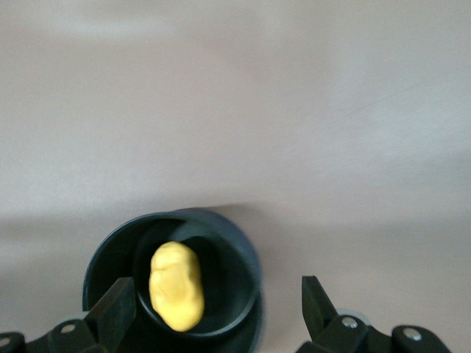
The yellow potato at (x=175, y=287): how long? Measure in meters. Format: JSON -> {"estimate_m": 0.087}
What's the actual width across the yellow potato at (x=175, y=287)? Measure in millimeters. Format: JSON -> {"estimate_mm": 50}
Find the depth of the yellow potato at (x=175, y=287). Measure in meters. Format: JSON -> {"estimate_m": 0.276}
